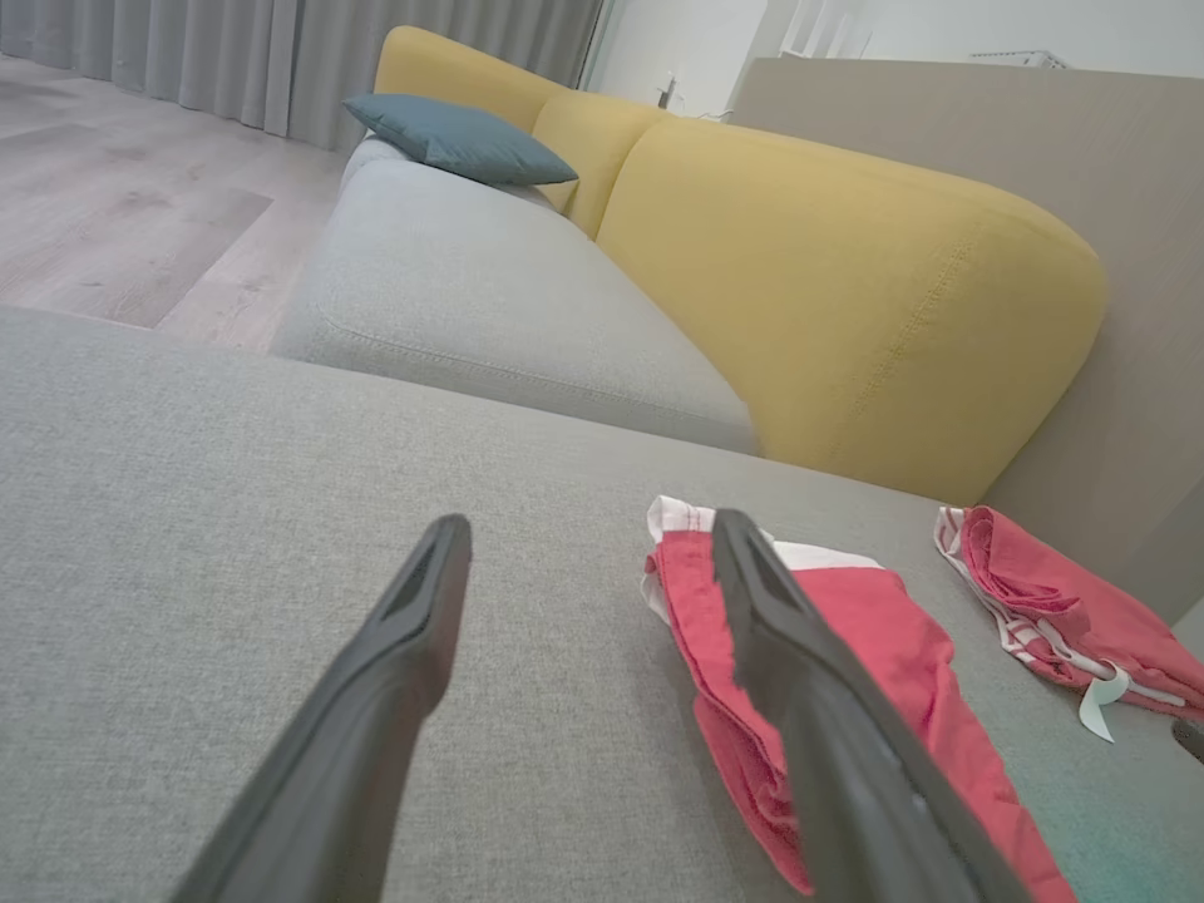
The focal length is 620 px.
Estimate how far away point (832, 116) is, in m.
1.33
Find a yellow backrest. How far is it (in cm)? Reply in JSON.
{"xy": [884, 296], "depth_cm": 68.8}
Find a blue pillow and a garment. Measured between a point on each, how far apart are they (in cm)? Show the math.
Blue pillow: pixel (450, 136), depth ~ 152.1 cm
Garment: pixel (896, 637), depth ~ 27.5 cm
Difference in the image plane ~ 104.6 cm
Depth difference = 152.1 - 27.5 = 124.6 cm
Distance = sqrt(difference in the image plane**2 + depth difference**2) = sqrt(104.6**2 + 124.6**2) = 162.7 cm
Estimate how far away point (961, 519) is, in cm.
47.3
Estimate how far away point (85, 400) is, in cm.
29.8
